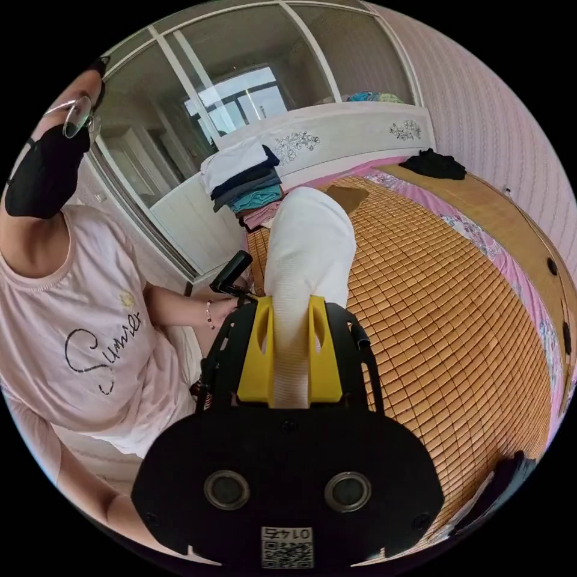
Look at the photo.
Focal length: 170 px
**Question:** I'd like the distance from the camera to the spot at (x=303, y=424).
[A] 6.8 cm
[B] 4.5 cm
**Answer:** B

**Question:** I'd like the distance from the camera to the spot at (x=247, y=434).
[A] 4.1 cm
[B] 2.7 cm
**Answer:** A

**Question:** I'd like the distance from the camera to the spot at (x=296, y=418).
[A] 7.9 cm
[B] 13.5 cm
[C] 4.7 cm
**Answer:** C

